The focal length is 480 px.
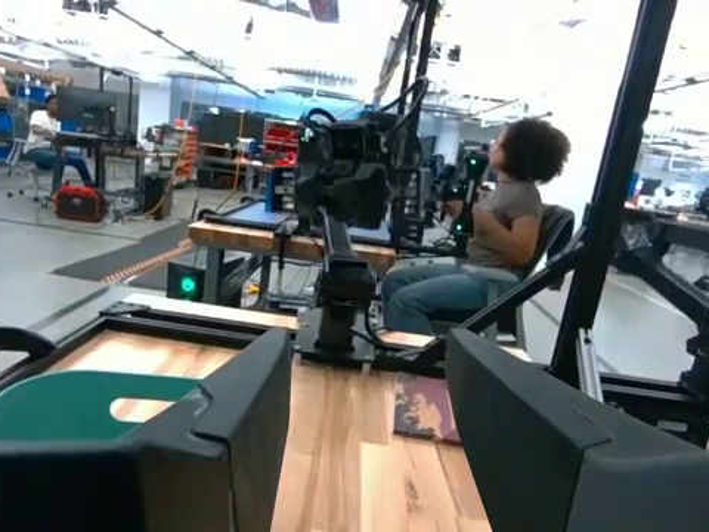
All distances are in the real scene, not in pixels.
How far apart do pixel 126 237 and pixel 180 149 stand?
1.20 metres

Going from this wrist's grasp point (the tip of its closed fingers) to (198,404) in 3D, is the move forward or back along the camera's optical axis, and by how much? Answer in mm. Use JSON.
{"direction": "back", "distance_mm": 41}

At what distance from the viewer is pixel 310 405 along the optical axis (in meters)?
0.61

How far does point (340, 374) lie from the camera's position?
70.3 cm

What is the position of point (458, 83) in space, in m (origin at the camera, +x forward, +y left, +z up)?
(4.739, -1.020, 1.792)

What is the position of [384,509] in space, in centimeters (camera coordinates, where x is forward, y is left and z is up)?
(44.9, -2.8, -22.9)

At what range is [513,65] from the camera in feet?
15.25

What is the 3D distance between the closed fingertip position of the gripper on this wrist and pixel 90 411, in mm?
387

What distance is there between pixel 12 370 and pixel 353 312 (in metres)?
0.45

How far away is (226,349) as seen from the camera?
28.76 inches

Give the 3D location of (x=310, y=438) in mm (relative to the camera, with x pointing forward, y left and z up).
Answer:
(542, 50, -196)

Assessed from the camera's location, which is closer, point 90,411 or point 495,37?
point 90,411

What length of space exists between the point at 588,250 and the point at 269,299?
207.4cm

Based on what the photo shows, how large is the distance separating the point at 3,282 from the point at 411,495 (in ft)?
11.70

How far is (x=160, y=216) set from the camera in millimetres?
5344

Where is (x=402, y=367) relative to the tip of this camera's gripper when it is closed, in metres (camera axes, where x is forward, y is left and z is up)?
(0.625, -0.067, -0.135)

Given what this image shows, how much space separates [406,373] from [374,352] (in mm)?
58

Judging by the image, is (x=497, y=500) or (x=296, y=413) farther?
(x=296, y=413)

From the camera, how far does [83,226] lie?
186.96 inches

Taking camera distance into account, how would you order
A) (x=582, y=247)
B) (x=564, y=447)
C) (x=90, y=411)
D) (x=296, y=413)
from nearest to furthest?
(x=564, y=447), (x=90, y=411), (x=296, y=413), (x=582, y=247)

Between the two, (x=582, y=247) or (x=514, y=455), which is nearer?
(x=514, y=455)

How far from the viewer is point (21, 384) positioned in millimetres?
363

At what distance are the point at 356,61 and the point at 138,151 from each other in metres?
2.52

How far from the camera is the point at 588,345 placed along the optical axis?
2.365 ft

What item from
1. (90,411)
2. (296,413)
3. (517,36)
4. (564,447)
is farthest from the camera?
(517,36)

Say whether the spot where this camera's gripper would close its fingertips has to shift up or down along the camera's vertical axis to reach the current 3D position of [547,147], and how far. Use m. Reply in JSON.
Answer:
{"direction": "up", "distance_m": 0.429}

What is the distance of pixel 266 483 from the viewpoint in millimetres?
82
